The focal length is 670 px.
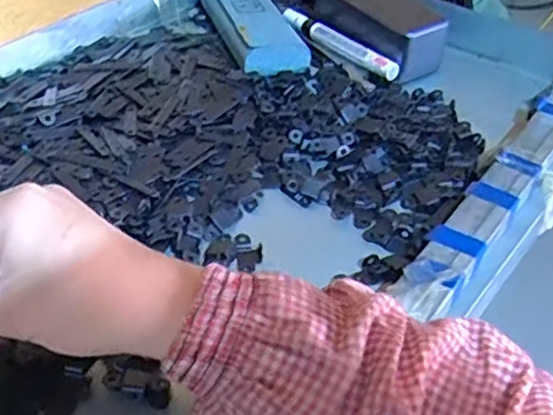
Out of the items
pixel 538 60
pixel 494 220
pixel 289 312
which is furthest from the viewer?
pixel 538 60

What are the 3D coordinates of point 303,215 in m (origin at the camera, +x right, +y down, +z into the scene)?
(0.018, 0.005, 0.455)

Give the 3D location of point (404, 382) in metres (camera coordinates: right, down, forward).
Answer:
(0.053, 0.072, 0.273)

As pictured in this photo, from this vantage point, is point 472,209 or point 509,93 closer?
point 472,209

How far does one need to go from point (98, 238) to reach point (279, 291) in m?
0.080

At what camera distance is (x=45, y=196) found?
0.284 meters

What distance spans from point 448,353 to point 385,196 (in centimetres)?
18.4

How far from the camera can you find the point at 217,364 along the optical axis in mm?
274

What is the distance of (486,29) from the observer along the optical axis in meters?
0.614

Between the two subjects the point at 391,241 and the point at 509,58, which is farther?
the point at 509,58

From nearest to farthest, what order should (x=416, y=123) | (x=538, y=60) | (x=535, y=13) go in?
1. (x=416, y=123)
2. (x=538, y=60)
3. (x=535, y=13)

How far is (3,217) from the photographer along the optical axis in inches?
10.88

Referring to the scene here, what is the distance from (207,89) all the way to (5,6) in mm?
978

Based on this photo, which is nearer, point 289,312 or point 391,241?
point 289,312

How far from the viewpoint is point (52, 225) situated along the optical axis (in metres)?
0.278

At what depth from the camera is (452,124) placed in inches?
20.67

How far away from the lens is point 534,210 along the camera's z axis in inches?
18.44

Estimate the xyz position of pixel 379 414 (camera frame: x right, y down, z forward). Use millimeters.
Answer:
(40, 81, 261)

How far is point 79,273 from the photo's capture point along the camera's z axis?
0.276 metres

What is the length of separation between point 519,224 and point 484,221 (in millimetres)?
42

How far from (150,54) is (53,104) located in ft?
0.382

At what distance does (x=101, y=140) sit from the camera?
18.87 inches

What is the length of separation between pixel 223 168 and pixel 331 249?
0.102m
